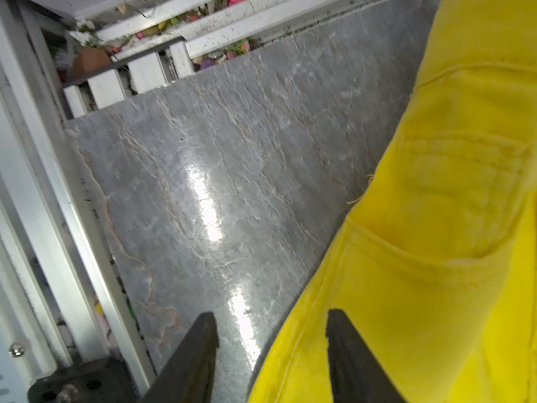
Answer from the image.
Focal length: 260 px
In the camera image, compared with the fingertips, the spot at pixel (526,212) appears higher.
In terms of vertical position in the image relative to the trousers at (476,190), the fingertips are further down.
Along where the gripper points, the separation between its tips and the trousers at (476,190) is 2 centimeters.
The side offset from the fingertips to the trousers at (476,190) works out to 8 centimeters right.
